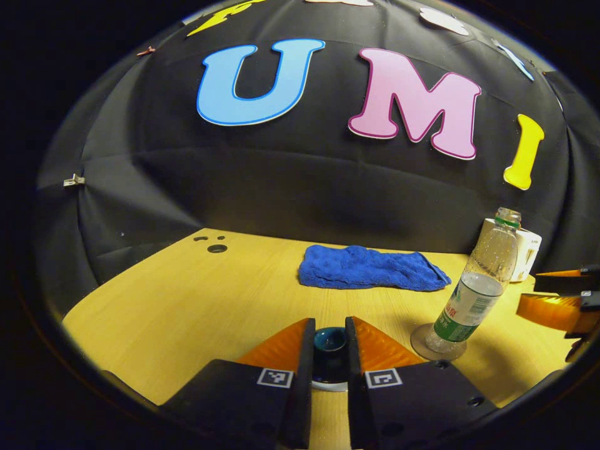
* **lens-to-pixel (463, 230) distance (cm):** 47
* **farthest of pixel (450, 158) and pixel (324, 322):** pixel (450, 158)
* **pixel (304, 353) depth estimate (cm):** 9
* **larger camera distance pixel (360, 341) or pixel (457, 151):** pixel (457, 151)
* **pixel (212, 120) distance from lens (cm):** 40
